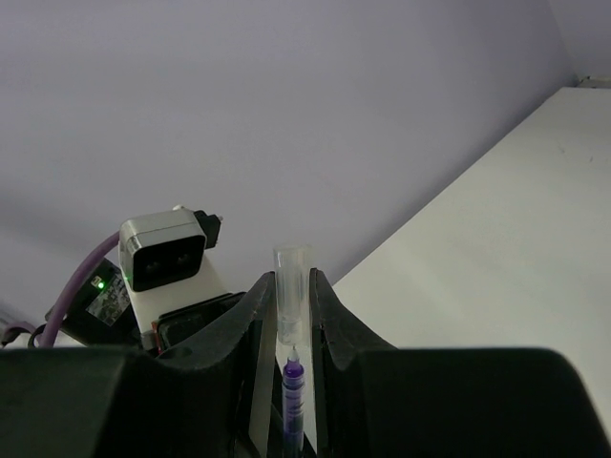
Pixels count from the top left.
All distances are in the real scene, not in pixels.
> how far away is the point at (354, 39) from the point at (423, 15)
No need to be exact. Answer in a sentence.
Measured point to point, the point at (423, 15) and the point at (354, 39) are 12 cm apart.
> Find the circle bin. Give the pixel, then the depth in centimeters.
I can't spot any circle bin.
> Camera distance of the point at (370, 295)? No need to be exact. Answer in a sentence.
The point at (370, 295) lies at roughly 62 cm from the camera.
